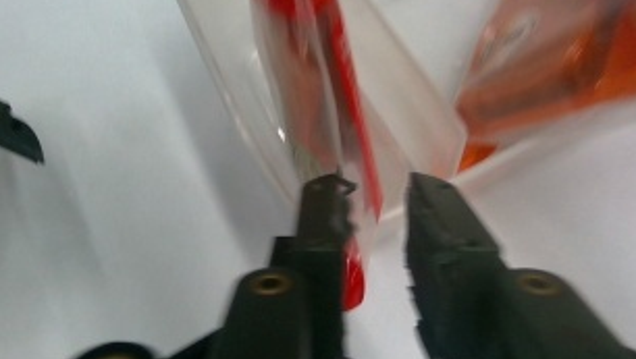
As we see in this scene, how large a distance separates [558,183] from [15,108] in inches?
11.08

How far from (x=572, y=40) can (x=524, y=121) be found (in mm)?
32

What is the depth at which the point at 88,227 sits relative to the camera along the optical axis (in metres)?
0.216

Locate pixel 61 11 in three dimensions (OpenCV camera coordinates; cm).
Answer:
(-15.6, -10.3, 28.1)

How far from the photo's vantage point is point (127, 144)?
0.234m

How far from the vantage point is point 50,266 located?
0.686 feet

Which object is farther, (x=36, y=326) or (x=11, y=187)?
(x=11, y=187)

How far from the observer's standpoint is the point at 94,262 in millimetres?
208

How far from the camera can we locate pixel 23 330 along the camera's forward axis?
0.648 ft

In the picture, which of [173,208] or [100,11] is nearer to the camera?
[173,208]

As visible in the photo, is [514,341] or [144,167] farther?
[144,167]

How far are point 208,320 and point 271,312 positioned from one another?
0.137 meters

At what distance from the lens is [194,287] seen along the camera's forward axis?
0.650 feet

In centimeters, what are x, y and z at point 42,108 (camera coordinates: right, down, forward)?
(-14.9, -3.8, 25.0)

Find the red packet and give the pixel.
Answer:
(327, 158)

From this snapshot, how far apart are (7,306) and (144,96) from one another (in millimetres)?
118

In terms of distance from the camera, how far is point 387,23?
24.6 cm

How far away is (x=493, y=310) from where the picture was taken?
73mm
